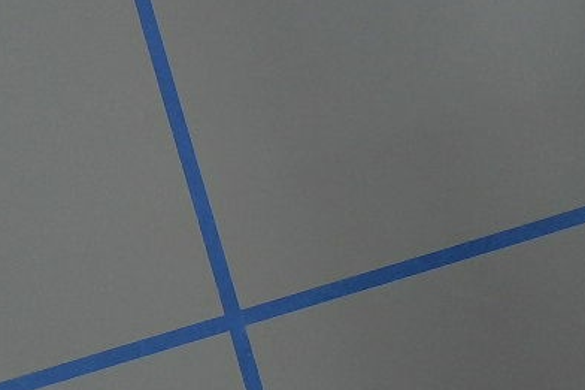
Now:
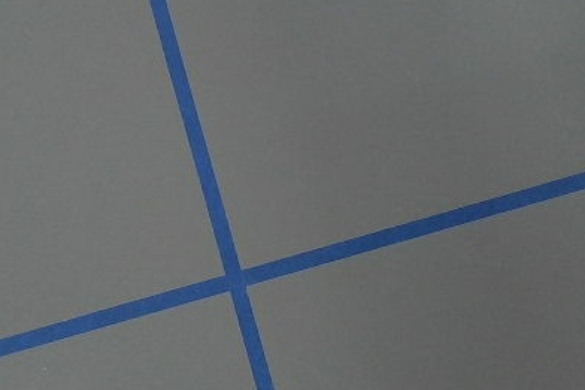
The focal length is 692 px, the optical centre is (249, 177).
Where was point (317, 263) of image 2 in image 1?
[315, 302]
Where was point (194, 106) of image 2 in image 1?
[192, 147]
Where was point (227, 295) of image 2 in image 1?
[226, 335]
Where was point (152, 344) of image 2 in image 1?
[153, 385]
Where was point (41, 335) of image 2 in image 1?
[42, 377]
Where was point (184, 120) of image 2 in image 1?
[182, 161]
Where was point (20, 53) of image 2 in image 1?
[18, 96]
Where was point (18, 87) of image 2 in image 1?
[17, 130]
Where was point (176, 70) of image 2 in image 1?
[174, 112]
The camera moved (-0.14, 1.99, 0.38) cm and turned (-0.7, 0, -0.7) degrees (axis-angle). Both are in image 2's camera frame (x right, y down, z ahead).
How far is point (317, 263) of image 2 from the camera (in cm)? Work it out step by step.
Match in image 1: (315, 302)
Lens distortion: small
Corrected for the turn = (315, 302) rotated by (0.7, 0, 0.7) degrees = (313, 294)
Shift in y = 294 − 263 = 31 px
Pixels from centre = 294 − 177 = 117 px
Depth = (focal length × move down − pixels from centre × move ahead) / shift = (692 × 1.99 − 117 × 0.38) / 31 = (1377.08 − 44.46) / 31 = 1332.62 / 31 = 43.0 cm
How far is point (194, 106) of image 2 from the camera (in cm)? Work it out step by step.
Match in image 1: (192, 147)
Lens distortion: small
Corrected for the turn = (192, 147) rotated by (0.7, 0, 0.7) degrees = (192, 138)
Shift in y = 138 − 106 = 32 px
Pixels from centre = 138 − 177 = -39 px
Depth = (focal length × move down − pixels from centre × move ahead) / shift = (692 × 1.99 − (-39) × 0.38) / 32 = (1377.08 − (-14.82)) / 32 = 1391.9 / 32 = 43.5 cm
